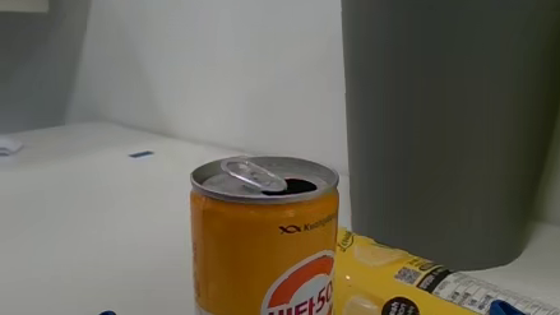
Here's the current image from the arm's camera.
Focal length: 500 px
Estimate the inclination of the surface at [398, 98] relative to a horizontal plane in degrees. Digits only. 83
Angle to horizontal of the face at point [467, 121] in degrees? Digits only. 83
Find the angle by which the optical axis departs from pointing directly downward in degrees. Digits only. 75
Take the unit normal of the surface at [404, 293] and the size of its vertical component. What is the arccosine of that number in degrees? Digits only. 40
